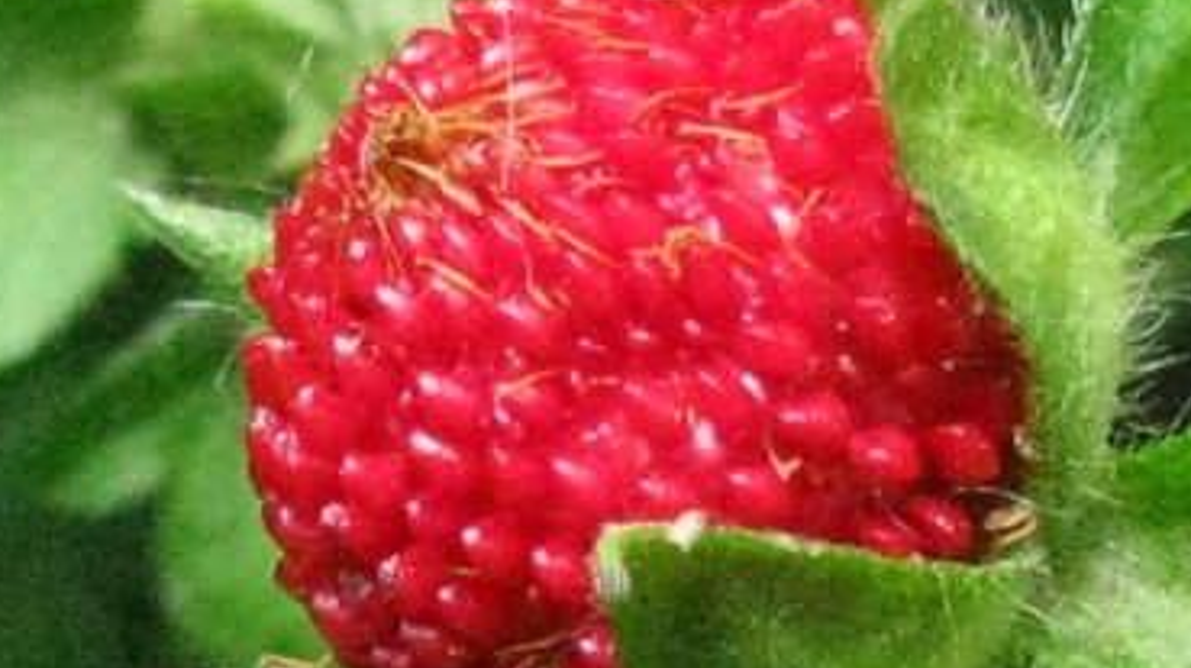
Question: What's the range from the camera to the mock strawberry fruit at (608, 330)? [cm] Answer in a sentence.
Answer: The distance from the camera to the mock strawberry fruit at (608, 330) comes out to 7.8 cm.

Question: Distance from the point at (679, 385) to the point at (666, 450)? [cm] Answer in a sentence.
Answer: Measured in 3D, the distance from the point at (666, 450) to the point at (679, 385) is 0.1 cm.

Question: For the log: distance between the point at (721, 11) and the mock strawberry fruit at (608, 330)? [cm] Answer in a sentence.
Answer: From the point at (721, 11) to the mock strawberry fruit at (608, 330) it is 0.5 cm.

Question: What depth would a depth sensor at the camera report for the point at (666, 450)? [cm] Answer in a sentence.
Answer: From the lens, the point at (666, 450) is about 7.7 cm away.

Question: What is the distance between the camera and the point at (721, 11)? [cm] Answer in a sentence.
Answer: In camera coordinates, the point at (721, 11) has a depth of 8.0 cm.

